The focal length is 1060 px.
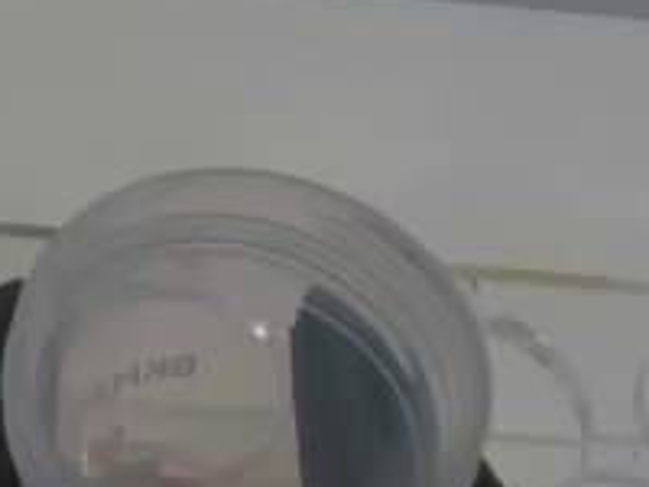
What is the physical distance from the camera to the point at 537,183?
28.7cm

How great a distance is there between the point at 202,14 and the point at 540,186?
10.4cm

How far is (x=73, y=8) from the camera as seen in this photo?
0.978 ft

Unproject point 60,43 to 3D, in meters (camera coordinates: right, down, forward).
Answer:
(-0.072, -0.054, 0.286)

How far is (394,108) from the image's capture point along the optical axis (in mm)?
297

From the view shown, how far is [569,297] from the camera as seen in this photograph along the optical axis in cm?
26.0

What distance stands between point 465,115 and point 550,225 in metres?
0.042

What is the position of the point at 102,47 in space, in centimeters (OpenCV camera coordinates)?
(-6.1, -5.3, 28.9)

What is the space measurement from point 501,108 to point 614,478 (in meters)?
0.122

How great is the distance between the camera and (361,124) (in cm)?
28.8

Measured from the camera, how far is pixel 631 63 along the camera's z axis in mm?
333

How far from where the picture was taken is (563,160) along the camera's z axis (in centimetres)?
29.5

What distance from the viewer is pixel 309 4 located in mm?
323

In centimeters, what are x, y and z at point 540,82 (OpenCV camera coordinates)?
(5.6, -4.3, 31.8)

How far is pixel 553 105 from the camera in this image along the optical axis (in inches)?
12.28
